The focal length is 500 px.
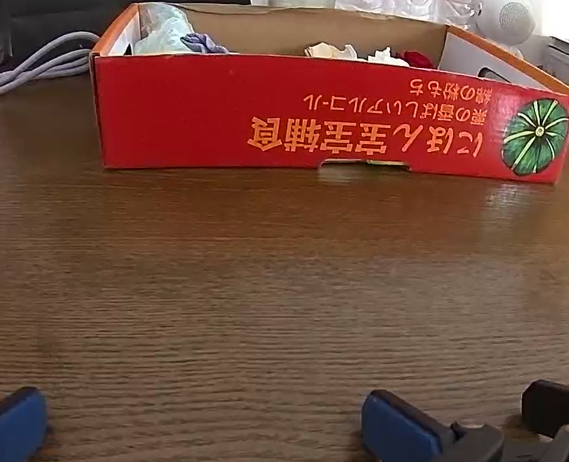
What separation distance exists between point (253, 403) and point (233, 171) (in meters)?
0.164

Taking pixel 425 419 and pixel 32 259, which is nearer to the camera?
pixel 425 419

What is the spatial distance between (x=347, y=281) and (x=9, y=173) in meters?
0.212

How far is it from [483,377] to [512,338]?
31 mm

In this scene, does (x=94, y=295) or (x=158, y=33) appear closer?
(x=94, y=295)

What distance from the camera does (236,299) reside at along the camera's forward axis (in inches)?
7.83

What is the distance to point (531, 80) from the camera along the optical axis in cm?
35.8

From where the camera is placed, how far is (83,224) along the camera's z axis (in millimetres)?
233

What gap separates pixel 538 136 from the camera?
0.311 metres

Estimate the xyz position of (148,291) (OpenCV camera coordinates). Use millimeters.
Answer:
(-55, 24, 196)

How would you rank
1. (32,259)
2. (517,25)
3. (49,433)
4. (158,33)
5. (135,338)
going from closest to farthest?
1. (49,433)
2. (135,338)
3. (32,259)
4. (158,33)
5. (517,25)

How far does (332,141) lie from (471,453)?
230 mm

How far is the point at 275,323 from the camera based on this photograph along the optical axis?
189 mm

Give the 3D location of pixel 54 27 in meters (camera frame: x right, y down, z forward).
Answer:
(-0.229, -0.218, 0.446)

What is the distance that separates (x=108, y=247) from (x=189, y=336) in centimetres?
6.9

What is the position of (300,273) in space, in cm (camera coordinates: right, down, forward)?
(0.7, 1.8, 21.7)

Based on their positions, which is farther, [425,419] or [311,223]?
[311,223]

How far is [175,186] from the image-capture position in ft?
0.885

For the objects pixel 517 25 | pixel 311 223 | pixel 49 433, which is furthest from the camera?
pixel 517 25

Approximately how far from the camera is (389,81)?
27.4 centimetres

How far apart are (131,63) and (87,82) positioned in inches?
8.56

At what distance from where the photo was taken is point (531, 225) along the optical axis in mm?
282

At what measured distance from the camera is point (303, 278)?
0.705 ft
